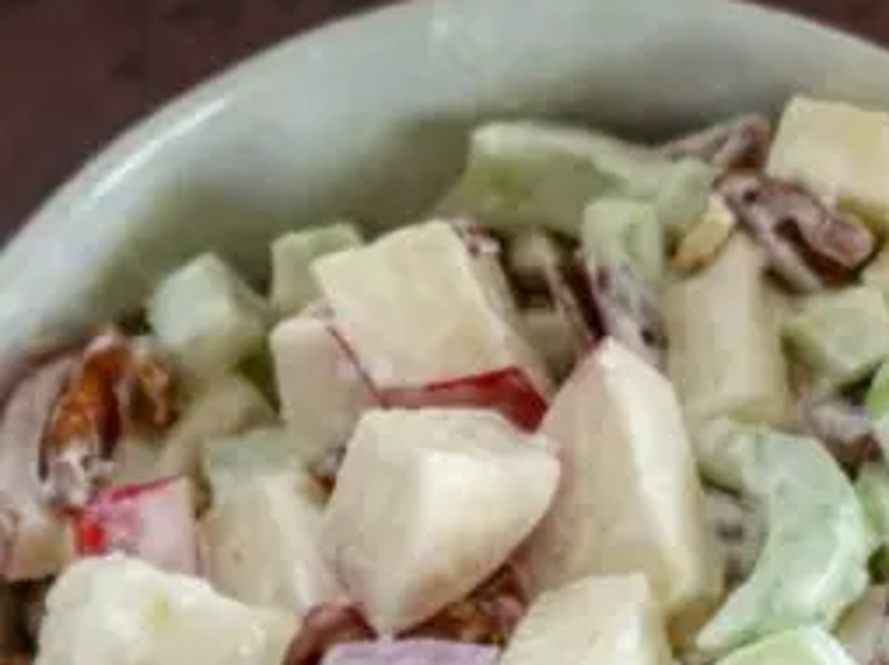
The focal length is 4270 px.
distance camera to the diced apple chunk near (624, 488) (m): 0.38
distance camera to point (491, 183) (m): 0.42
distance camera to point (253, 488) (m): 0.39
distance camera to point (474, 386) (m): 0.40
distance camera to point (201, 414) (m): 0.41
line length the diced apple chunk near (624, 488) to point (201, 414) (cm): 5
